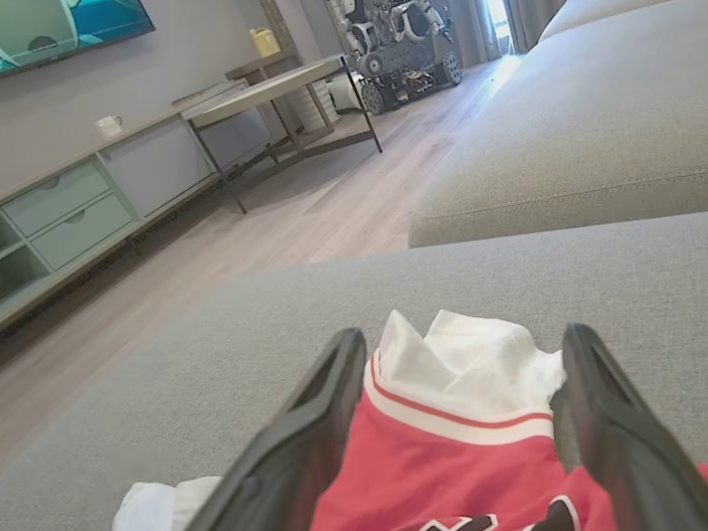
closer to camera (point (371, 220) vs point (98, 284))	point (371, 220)
point (524, 284)–point (350, 8) distance	3.7m
depth at point (462, 523)	0.2m
point (524, 284) depth (from camera)	0.4m
point (492, 75) z-depth	3.1m
measured depth of point (350, 8)	3.6m
spatial distance point (462, 523) to point (371, 220)	1.6m
sensor-to-point (162, 243) distance	2.6m
